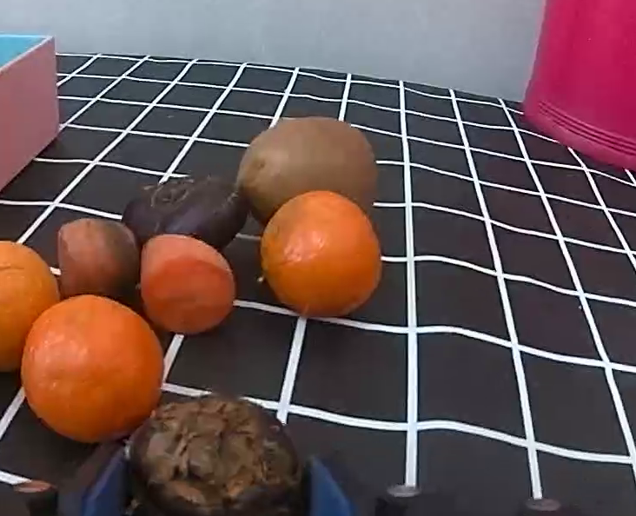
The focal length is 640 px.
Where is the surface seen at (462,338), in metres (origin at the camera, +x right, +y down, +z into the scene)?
(0.052, 0.028, 0.228)

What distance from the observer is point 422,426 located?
18.9 centimetres

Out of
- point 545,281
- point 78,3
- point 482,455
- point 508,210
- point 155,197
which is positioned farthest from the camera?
point 78,3

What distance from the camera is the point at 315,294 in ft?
0.693

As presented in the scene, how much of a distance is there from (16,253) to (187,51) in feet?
1.247

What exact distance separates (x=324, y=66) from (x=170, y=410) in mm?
413

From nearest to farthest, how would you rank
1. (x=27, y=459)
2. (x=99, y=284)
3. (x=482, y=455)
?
(x=27, y=459)
(x=482, y=455)
(x=99, y=284)

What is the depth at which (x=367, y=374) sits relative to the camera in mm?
206

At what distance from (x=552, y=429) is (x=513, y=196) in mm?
168

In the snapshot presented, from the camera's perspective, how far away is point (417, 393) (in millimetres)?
201

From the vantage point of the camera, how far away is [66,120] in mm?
361

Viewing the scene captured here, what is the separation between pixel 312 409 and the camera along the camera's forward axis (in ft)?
0.623

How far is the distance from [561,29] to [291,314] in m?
0.311

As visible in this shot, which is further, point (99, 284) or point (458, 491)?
point (99, 284)

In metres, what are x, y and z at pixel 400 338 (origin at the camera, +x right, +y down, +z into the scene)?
(0.029, 0.028, 0.223)

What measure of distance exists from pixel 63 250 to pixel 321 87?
0.290m

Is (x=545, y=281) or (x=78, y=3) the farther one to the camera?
(x=78, y=3)

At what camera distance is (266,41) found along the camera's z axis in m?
0.507

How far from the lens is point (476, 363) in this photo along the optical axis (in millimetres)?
217

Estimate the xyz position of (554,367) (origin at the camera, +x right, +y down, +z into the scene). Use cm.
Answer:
(8.6, 3.7, 22.1)

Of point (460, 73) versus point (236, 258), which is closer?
point (236, 258)

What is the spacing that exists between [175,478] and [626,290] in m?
0.224

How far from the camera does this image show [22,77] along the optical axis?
27.8cm
